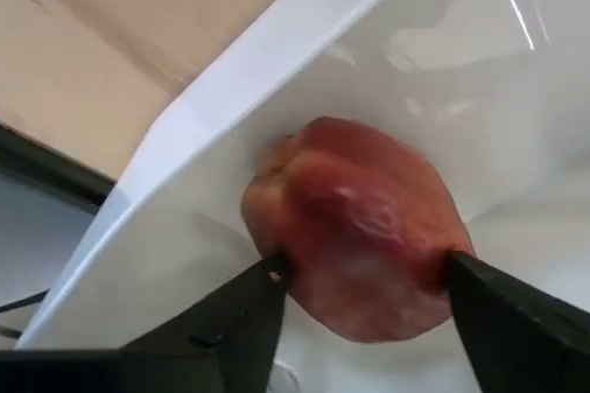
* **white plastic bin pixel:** column 575, row 233
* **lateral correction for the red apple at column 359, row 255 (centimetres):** left: 0.6
